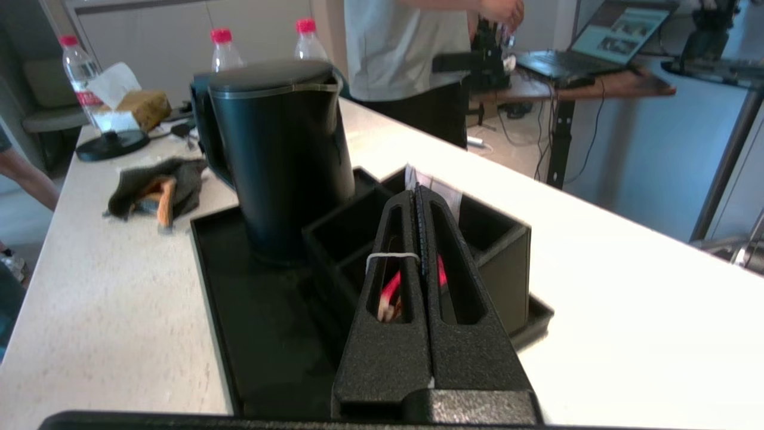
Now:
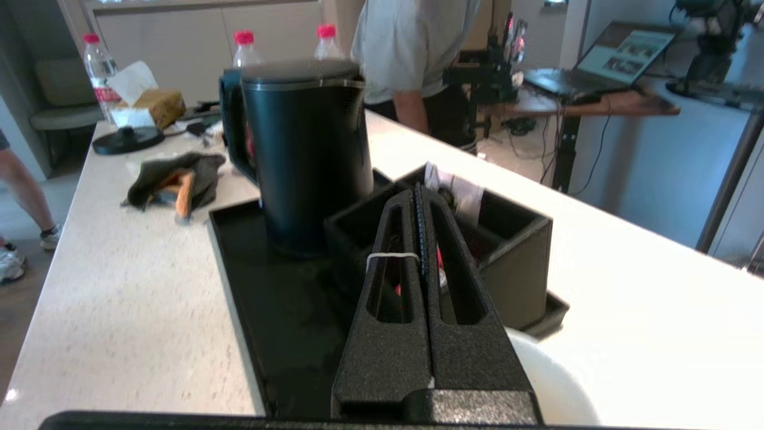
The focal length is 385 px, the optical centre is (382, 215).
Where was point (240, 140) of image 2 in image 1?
[217, 146]
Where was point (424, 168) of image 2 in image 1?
[403, 171]
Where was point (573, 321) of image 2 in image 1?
[558, 326]
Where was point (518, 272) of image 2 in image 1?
[496, 283]
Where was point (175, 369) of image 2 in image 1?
[152, 391]
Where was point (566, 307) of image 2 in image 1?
[551, 312]
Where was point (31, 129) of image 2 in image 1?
[24, 133]
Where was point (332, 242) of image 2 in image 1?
[310, 252]
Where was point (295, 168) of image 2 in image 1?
[270, 176]
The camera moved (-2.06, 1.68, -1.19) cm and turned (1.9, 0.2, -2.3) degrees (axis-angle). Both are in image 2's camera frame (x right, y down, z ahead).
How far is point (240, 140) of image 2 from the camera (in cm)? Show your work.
Match in image 1: (217, 146)
Lens distortion: small
Corrected for the turn = (217, 146) rotated by (-1.9, -0.2, 2.3) degrees = (219, 152)
Disparity in x = 219 - 240 = -21 px
Pixels from centre = 219 - 382 = -163 px
Depth = (focal length * move right - pixels from centre * move ahead) / disparity = (385 * (-2.06) - (-163) * (-1.19)) / (-21) = (-793.1 - 193.97) / (-21) = -987.07 / (-21) = 47.0 cm
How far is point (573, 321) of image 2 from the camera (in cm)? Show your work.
Match in image 1: (558, 326)
Lens distortion: small
Corrected for the turn = (558, 326) rotated by (-1.9, -0.2, 2.3) degrees = (553, 347)
Disparity in y = 347 - 321 = 26 px
Pixels from centre = 347 - 215 = 132 px
Depth = (focal length * move down - pixels from centre * move ahead) / disparity = (385 * 1.68 - 132 * (-1.19)) / 26 = (646.8 - (-157.08)) / 26 = 803.88 / 26 = 30.9 cm
